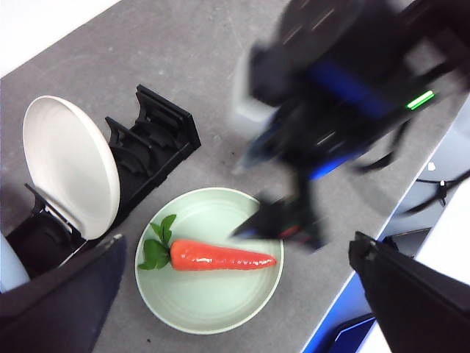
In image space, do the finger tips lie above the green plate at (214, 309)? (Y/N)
Y.
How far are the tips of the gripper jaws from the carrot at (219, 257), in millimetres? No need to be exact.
The gap between the jaw tips and the carrot at (219, 257) is about 316 mm.
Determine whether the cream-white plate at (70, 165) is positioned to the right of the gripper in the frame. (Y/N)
N
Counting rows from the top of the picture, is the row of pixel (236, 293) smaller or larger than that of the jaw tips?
The row number is larger for pixel (236, 293).
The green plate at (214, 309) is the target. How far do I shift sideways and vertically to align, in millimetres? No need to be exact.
For a straight-on approach to the green plate at (214, 309), shift the end effector 34 mm left and 238 mm down.
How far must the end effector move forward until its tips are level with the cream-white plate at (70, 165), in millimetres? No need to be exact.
Along where the gripper points, the separation between its tips and the cream-white plate at (70, 165) is 343 mm.
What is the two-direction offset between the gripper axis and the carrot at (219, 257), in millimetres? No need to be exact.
The alignment correction needed for the carrot at (219, 257) in the tool frame is 27 mm left and 180 mm down.
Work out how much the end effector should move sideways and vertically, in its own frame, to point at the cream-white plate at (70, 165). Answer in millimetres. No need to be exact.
To line the gripper up with the cream-white plate at (70, 165) in its own frame, it should move 245 mm left and 82 mm down.
